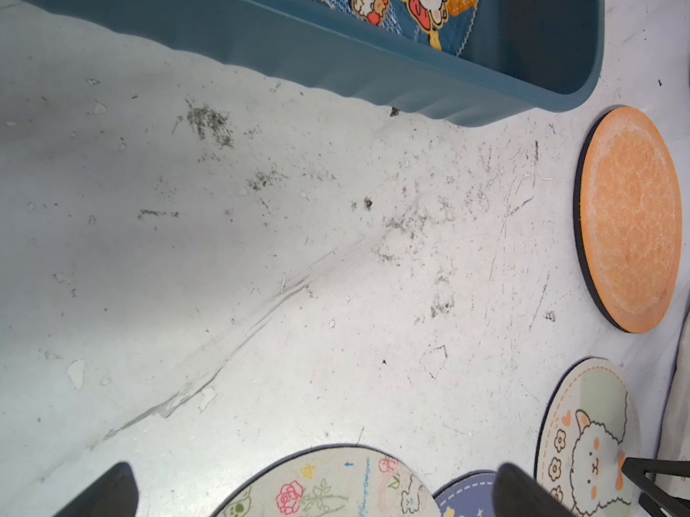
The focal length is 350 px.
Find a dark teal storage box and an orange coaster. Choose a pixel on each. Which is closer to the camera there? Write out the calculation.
Dark teal storage box: at (529, 62), depth: about 23.6 cm
Orange coaster: at (628, 193), depth: about 35.6 cm
Compare the depths: 23.6 < 35.6
Closer: dark teal storage box
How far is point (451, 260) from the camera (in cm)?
24.7
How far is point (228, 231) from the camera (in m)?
0.176
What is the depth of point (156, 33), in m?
0.145
